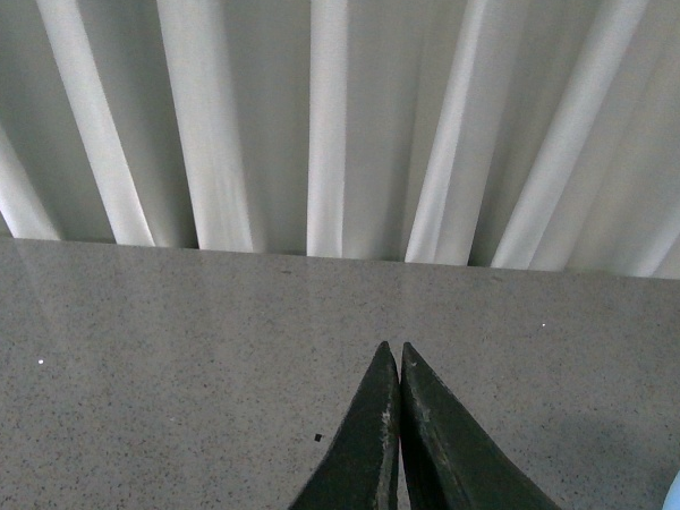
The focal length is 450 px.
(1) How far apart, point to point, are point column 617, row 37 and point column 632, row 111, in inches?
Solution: 4.0 in or so.
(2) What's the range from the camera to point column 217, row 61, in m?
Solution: About 0.472 m from the camera.
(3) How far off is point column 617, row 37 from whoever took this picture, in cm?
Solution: Roughly 42.6 cm.
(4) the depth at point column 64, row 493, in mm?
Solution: It's about 338 mm away.
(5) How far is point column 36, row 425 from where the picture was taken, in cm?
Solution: The camera is 38.7 cm from point column 36, row 425.
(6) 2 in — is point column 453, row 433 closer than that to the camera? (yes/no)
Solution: No.
